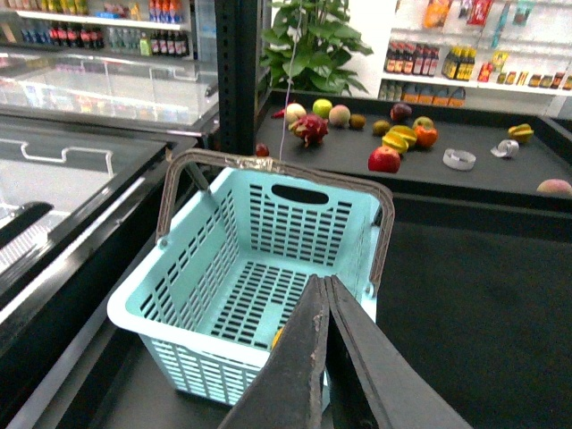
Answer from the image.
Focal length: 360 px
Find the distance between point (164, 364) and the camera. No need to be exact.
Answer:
Maybe 17 inches.
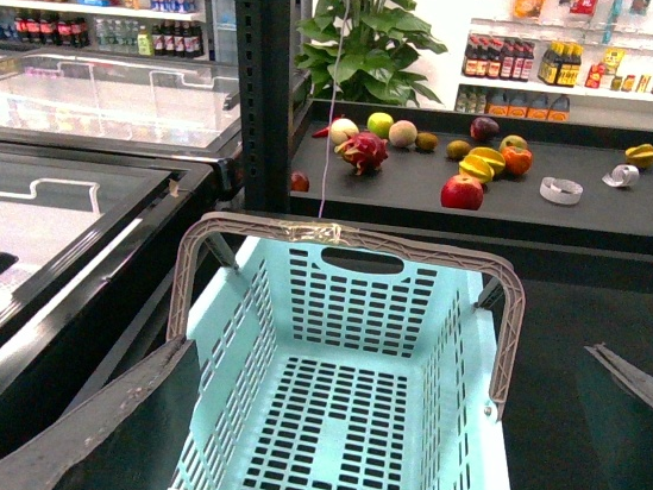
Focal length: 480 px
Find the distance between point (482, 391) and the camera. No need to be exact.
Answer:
Maybe 15 inches.
